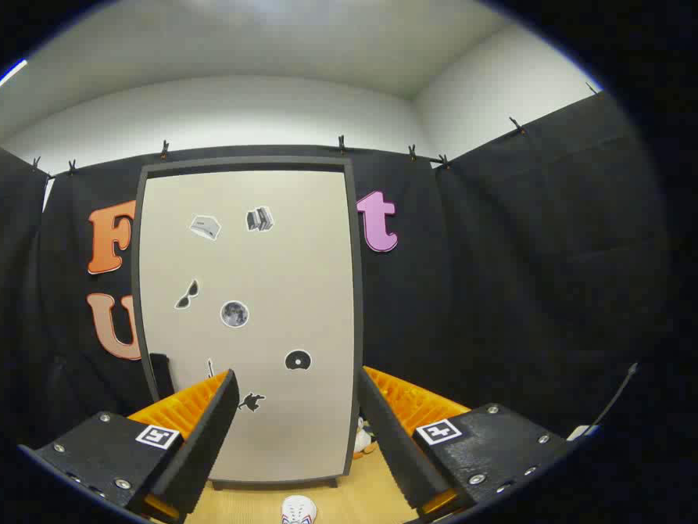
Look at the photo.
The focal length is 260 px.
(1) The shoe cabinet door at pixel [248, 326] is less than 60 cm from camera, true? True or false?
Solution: true
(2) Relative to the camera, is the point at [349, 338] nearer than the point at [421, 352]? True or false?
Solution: true
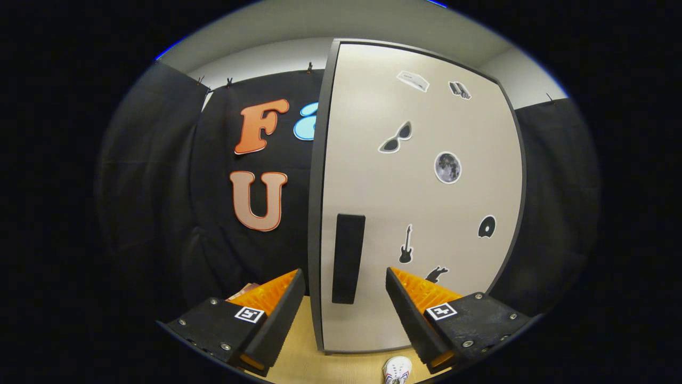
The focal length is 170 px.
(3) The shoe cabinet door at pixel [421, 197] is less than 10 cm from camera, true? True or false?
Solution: false
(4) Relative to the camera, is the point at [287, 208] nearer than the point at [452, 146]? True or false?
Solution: false
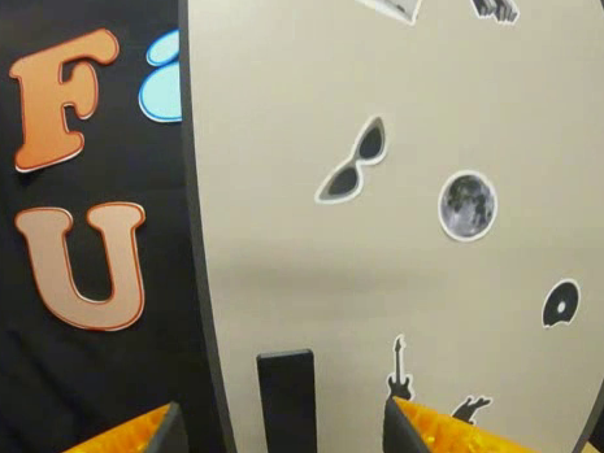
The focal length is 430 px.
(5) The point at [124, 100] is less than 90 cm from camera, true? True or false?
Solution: true
